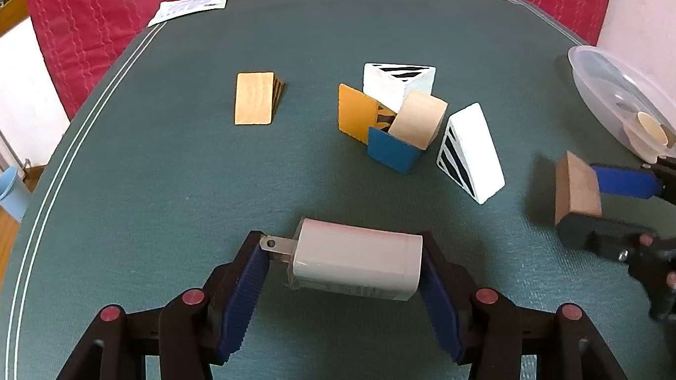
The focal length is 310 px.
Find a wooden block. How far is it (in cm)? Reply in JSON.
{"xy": [259, 91], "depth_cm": 22.5}
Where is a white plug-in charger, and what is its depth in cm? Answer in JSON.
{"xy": [328, 257], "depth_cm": 9.4}
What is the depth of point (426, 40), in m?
0.334
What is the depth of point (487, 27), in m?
0.381
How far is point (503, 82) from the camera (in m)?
0.274
